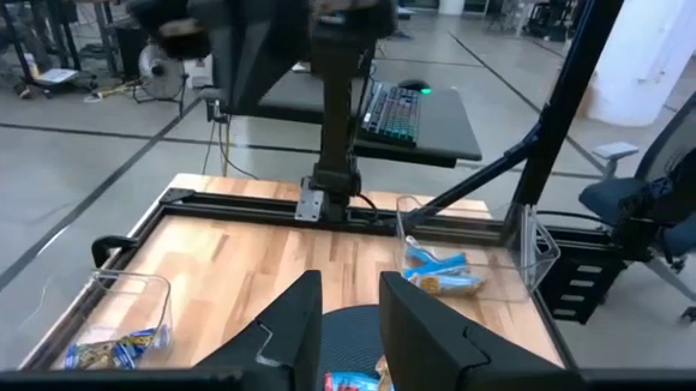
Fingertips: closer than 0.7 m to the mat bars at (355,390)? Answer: Yes
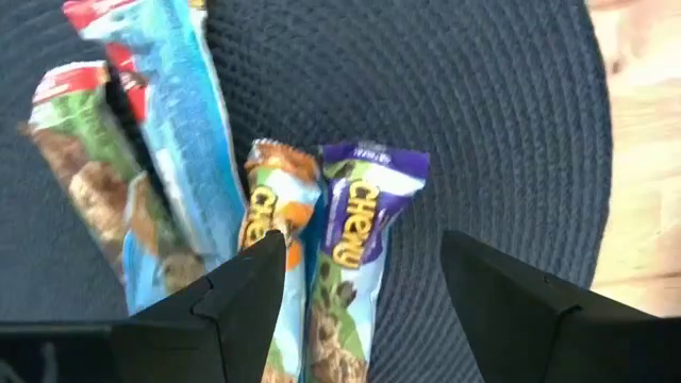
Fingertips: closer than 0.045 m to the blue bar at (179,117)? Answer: No
